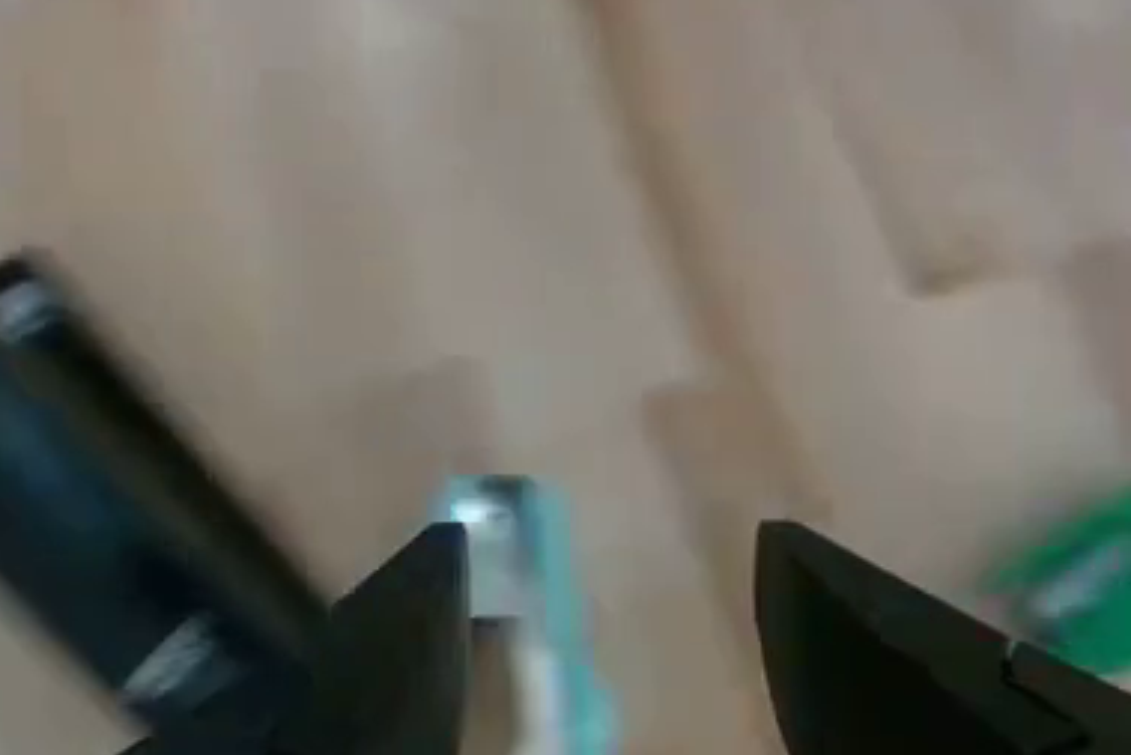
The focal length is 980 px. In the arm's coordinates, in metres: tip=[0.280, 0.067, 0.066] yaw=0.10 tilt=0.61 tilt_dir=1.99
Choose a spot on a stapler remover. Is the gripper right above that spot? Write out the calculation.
Stapler remover: at (532, 660)
Where the gripper would land: (681, 598)
Gap right in the image: about -0.022 m
Gap up in the image: about -0.011 m
Image right, in the arm's axes = (cos(yaw), sin(yaw)) = (cos(0.10), sin(0.10)) = (0.995, 0.100)
Image up, in the arm's axes = (-sin(yaw), cos(yaw)) = (-0.100, 0.995)
Move = gap right * image right + gap up * image up = -0.022 * (0.995, 0.100) + (-0.011) * (-0.100, 0.995) = (-0.021, -0.013) m
Target = tip + move = (0.280, 0.067) + (-0.021, -0.013) = (0.259, 0.054) m
Distance to move = sqrt((-0.021)^2 + (-0.013)^2) = 0.025 m
Lined up (within 0.02 m)? 0.025 >= 0.02, so no
